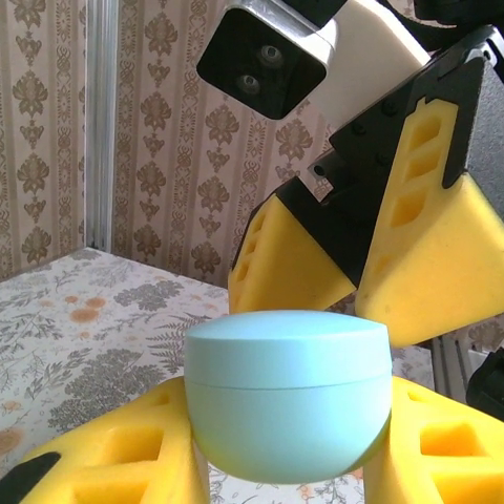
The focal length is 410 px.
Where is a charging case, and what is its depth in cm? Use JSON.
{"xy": [288, 394], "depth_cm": 6.2}
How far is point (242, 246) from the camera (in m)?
0.19
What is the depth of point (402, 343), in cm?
9.6
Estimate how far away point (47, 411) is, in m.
0.45
